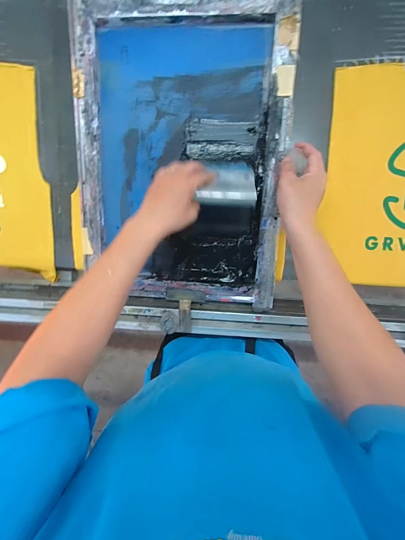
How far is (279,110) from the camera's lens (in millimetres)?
446

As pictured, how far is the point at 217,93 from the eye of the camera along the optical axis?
0.465 meters

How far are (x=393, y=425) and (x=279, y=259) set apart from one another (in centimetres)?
31.1

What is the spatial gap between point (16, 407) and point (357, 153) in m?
0.652

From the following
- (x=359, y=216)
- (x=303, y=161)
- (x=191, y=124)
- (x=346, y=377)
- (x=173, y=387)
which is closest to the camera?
(x=346, y=377)

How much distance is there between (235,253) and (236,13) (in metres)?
0.418

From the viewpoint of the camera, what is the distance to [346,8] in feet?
1.482

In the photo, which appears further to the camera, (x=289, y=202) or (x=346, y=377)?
(x=289, y=202)

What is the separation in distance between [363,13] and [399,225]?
400 millimetres

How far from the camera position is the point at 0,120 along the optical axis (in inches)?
20.20

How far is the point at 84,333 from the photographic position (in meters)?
0.301

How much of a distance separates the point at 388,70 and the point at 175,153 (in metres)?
0.419

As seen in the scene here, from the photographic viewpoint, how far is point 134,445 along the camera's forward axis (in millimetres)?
269

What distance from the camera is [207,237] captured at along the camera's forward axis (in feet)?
1.765

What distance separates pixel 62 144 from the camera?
52.7cm

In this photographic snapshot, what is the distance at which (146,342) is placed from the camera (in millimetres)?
1483

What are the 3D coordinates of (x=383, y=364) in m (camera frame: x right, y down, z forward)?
(0.196, 0.101, 0.294)

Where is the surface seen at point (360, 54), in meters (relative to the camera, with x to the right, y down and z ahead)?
(0.299, -0.410, 0.476)

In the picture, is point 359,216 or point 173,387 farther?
point 359,216

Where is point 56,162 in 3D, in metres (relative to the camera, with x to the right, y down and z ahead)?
(-0.316, -0.233, 0.533)

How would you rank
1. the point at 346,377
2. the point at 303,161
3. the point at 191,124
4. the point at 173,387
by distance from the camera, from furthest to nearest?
the point at 191,124 → the point at 303,161 → the point at 173,387 → the point at 346,377

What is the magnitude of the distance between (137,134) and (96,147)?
84mm

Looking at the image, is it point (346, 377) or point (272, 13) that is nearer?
point (346, 377)
